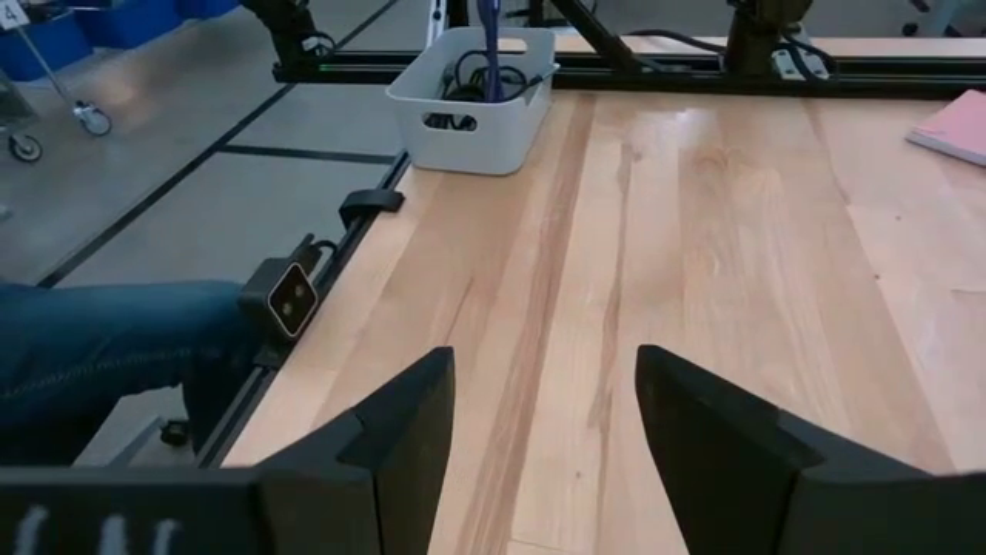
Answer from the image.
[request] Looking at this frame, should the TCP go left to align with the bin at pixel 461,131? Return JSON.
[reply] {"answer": true}
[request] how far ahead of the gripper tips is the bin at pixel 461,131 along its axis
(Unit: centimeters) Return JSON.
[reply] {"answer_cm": 39.7}
